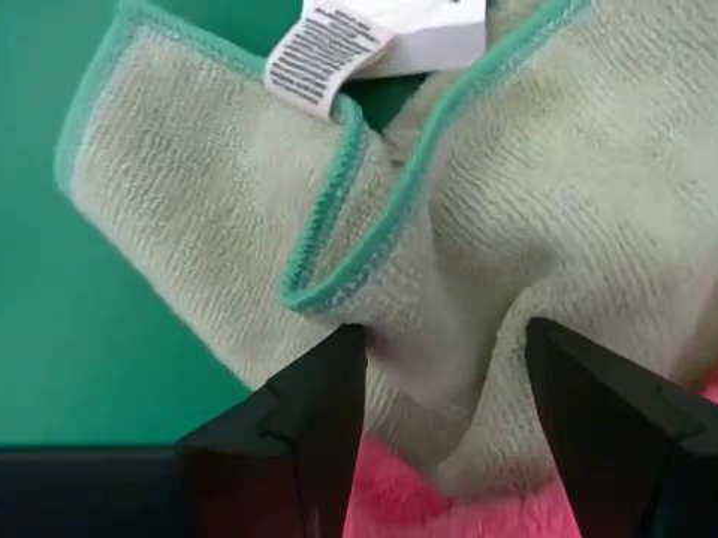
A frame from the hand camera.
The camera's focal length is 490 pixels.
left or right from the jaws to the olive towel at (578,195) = right
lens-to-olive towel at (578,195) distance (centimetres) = 10.1
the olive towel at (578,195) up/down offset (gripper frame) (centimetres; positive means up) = 3.4
